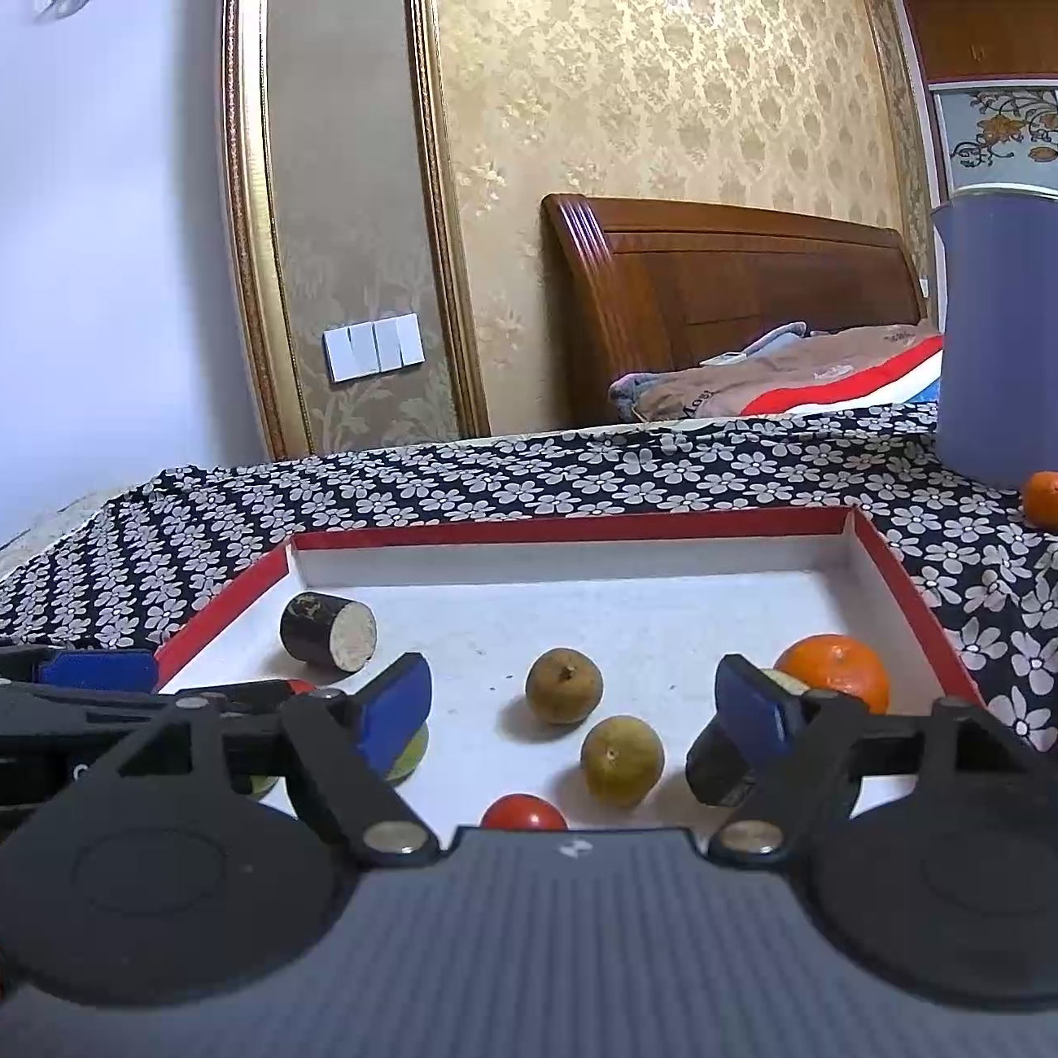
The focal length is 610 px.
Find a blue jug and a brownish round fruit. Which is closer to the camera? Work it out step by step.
Blue jug: at (1023, 343), depth ≈ 34.4 cm
Brownish round fruit: at (565, 686), depth ≈ 20.8 cm
Comparison: 20.8 < 34.4
Answer: brownish round fruit
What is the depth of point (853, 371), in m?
1.248
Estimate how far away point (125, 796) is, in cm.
5.2
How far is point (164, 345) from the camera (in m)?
0.833
